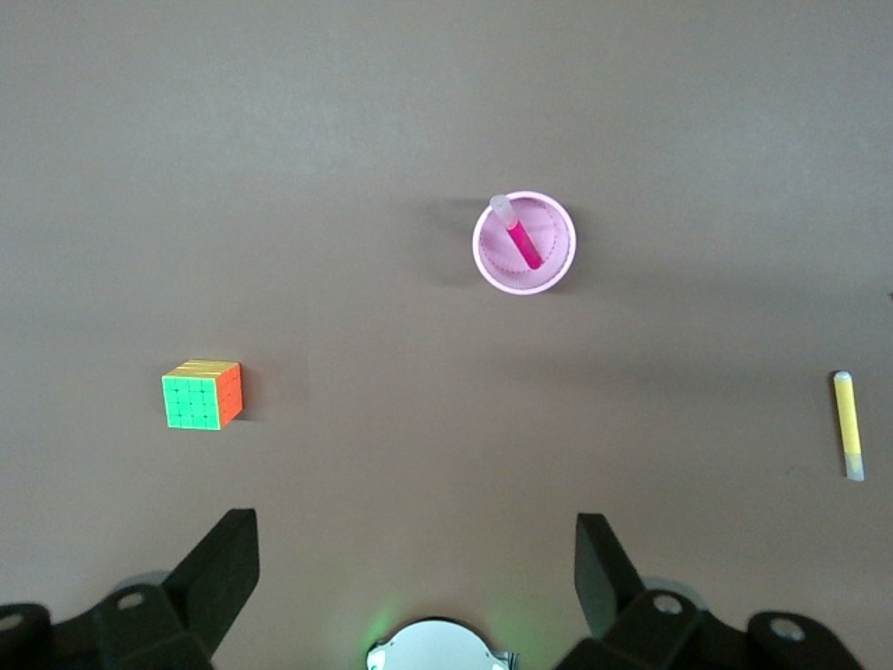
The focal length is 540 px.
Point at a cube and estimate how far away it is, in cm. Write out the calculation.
Position in the image: (204, 397)
Endpoints: (203, 360), (203, 430)
Size in pixels = 430 − 360 = 70 px
True size ≈ 7.9 cm
Distance = focal length × true size ÷ size in pixels = 540 × 7.9 ÷ 70 = 60.9 cm
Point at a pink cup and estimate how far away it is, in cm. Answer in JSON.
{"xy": [523, 243], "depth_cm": 51.1}
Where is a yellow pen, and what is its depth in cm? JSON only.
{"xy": [846, 426], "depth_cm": 58.9}
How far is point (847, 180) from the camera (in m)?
0.53
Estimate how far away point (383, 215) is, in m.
0.57
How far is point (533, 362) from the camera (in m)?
0.60
